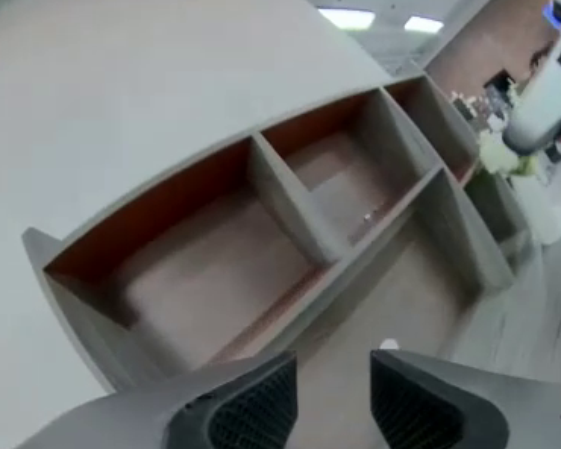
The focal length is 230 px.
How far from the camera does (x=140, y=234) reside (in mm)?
319

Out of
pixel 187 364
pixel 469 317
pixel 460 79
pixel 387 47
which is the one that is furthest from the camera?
pixel 460 79

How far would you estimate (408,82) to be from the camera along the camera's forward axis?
48.8 cm

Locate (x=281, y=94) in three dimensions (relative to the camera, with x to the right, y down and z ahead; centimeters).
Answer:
(-0.7, -30.8, 51.3)

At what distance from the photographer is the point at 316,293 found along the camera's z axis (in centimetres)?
25.7

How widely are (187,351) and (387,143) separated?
1.851 feet

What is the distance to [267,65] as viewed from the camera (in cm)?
53.6

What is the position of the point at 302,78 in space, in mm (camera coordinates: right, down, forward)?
(45, -386, 551)

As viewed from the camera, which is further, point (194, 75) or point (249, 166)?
point (194, 75)

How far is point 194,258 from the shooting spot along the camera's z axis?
36.9 cm

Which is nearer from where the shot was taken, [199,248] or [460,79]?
[199,248]

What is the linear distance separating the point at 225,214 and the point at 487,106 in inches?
117.61

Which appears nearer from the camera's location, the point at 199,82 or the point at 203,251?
the point at 203,251

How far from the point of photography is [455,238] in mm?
439

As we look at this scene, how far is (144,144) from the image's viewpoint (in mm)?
404

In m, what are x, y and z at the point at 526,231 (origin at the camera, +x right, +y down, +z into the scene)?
(0.704, 0.008, 0.430)

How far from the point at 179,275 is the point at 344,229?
0.310 m

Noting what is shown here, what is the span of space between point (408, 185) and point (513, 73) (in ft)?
18.176

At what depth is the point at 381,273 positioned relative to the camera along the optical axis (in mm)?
427

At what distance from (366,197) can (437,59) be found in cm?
600.8

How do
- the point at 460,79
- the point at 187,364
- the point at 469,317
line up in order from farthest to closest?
the point at 460,79 → the point at 469,317 → the point at 187,364

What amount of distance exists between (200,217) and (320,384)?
0.352 meters

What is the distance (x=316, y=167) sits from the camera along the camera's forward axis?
472 millimetres
